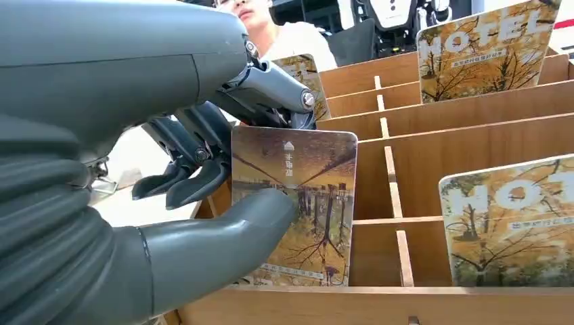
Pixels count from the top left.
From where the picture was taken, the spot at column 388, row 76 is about 28 centimetres away.
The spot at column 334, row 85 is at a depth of 30 centimetres.
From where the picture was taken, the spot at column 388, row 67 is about 28 centimetres away.
